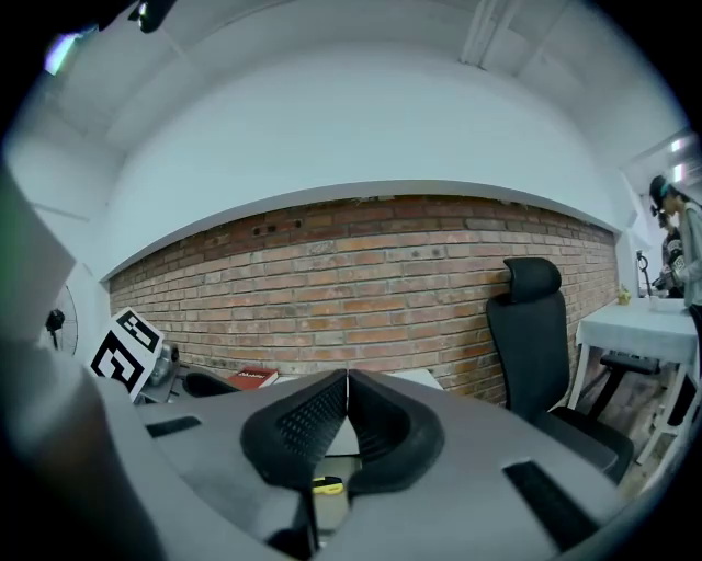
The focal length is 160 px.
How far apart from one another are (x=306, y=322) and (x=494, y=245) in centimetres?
82.8

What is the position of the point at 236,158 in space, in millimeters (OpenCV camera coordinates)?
(-486, -537, 520)

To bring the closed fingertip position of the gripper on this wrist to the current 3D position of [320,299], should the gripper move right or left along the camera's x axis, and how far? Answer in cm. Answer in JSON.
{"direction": "left", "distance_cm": 10.4}

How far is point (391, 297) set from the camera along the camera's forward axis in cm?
58.6

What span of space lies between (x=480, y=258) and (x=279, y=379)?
943mm

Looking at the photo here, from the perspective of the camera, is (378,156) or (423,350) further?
(423,350)

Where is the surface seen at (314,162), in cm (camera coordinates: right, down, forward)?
(-12.6, -42.0, 49.0)

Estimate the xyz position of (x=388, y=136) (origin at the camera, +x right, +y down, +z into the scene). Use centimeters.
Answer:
(13.7, -54.0, 47.8)

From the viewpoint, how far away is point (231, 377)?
1.639 feet

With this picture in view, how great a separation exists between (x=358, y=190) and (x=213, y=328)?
0.85 meters

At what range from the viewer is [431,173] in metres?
0.46

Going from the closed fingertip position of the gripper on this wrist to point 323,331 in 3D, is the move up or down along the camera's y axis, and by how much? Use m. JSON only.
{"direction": "down", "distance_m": 0.121}

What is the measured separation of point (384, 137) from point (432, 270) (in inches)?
20.56

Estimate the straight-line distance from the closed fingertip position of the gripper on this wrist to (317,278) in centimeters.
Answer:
51.8

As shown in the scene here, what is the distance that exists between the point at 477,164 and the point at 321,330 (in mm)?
861

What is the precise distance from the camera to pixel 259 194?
19.62 inches

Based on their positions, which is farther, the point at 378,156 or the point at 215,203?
the point at 215,203

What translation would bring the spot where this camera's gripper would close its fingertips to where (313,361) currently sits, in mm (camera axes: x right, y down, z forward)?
(-138, 240, 488)

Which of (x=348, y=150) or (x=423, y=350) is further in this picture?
(x=423, y=350)

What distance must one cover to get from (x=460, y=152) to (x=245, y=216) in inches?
34.38

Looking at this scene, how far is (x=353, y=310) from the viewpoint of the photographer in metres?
0.59

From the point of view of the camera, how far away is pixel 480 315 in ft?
1.83

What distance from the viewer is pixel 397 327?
0.58 m

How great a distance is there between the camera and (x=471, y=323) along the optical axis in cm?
55.9

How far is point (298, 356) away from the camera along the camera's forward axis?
598 mm
